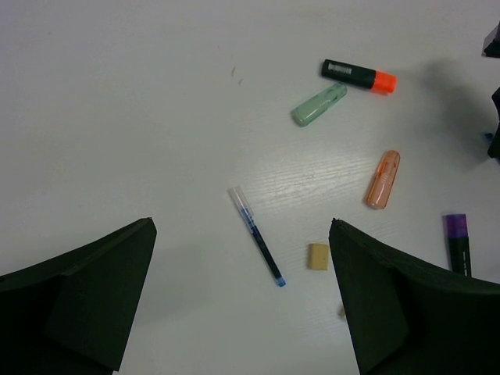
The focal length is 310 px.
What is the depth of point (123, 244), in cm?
11.6
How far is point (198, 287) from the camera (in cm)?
38.1
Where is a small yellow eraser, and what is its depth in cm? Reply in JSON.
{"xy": [318, 251], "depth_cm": 39.7}
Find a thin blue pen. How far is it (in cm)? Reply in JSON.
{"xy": [237, 194], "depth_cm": 39.7}
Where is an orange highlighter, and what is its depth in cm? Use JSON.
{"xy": [379, 193], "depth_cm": 41.4}
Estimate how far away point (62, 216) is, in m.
0.365
